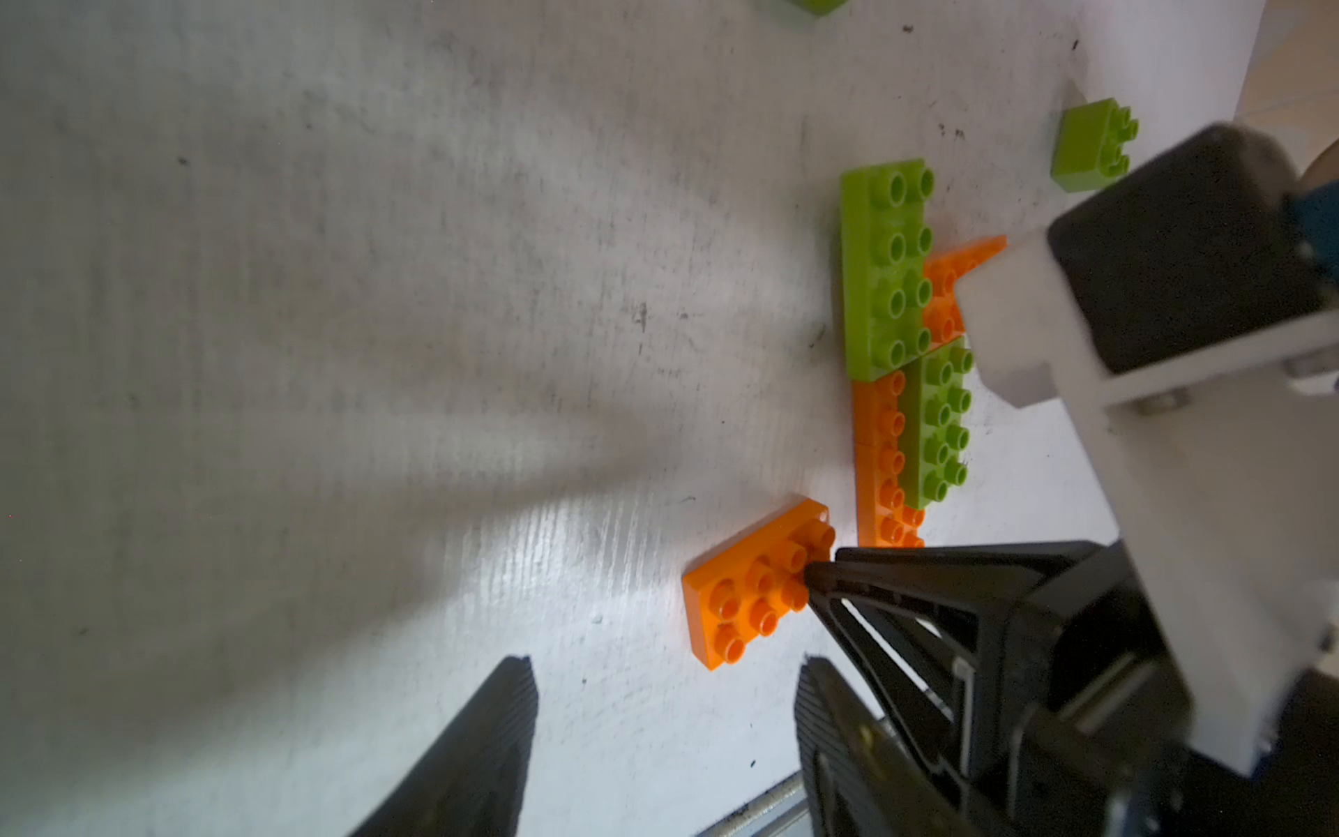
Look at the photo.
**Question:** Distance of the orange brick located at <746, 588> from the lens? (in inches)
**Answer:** Approx. 6.2 inches

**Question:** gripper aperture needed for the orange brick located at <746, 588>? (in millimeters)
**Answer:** Approx. 32 millimeters

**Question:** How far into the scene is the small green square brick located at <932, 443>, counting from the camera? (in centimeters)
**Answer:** Approx. 19.0 centimeters

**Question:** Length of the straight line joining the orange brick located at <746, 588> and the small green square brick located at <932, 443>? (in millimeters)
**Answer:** Approx. 97 millimeters

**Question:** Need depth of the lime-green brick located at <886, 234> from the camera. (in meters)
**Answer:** Approx. 0.145 meters

